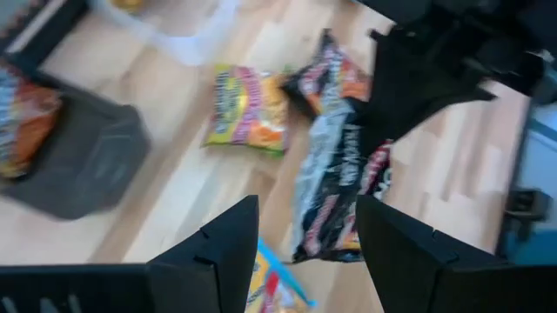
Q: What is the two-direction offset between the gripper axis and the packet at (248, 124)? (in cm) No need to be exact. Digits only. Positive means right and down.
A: (-5, 3)
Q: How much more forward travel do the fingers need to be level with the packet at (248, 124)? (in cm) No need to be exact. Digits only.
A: 27
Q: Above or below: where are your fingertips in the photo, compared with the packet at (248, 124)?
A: below
